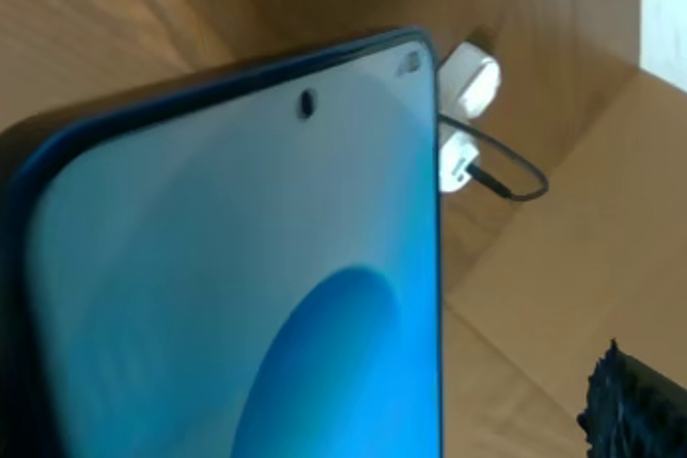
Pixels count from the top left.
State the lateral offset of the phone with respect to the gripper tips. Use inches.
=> left 0.5 in
